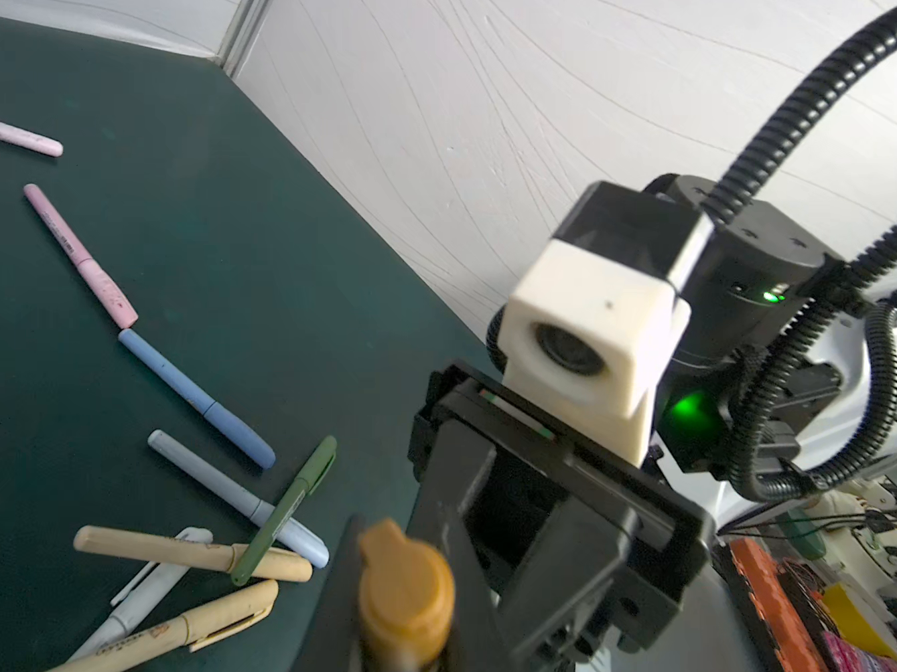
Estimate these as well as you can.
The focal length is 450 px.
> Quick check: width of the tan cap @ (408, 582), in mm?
Approx. 13 mm
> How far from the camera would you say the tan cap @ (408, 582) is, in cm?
Approx. 6.4 cm
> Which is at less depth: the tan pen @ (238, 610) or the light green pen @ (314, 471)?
The tan pen
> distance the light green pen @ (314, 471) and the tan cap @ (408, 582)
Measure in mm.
Approx. 287 mm
